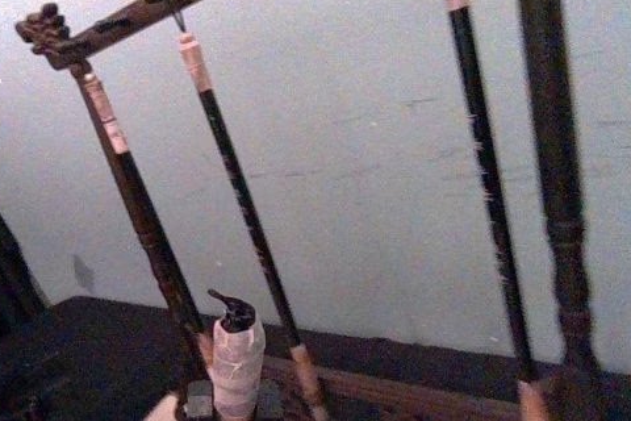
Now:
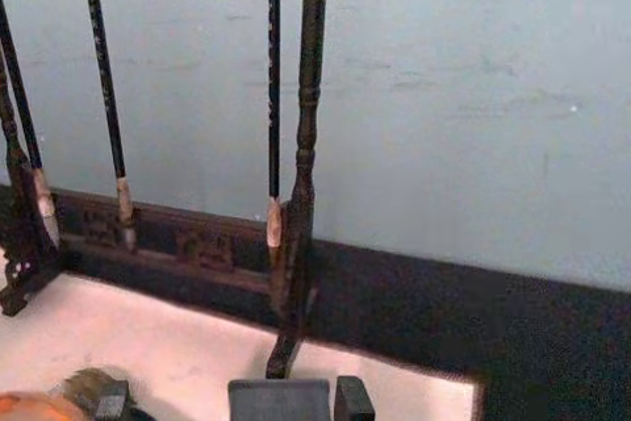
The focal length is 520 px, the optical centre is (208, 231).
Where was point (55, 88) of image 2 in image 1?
[222, 213]
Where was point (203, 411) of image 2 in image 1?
out of view
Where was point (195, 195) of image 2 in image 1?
[401, 315]
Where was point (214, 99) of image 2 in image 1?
[406, 201]
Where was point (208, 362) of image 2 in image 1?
out of view
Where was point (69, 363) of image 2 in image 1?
out of view
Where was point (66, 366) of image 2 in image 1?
out of view
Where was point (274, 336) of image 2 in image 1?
out of view
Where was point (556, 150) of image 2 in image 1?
out of view
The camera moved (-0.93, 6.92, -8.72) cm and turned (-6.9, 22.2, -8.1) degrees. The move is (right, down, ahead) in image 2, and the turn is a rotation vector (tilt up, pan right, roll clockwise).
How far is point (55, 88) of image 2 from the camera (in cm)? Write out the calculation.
In image 1: (222, 213)
Lens distortion: small
Without the rotation = (222, 213) rotated by (6.9, -22.2, 8.1) degrees = (19, 133)
Disparity in y = 133 - 88 = 45 px
Pixels from centre = 133 - 231 = -98 px
Depth = (focal length × move down - pixels from centre × move ahead) / disparity = (520 × 6.92 - (-98) × (-8.72)) / 45 = (3598.4 - 854.56) / 45 = 2743.84 / 45 = 61.0 cm
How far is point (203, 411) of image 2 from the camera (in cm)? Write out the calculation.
In image 1: out of view, so can't triangulate
Depth ≈ 36.5 cm
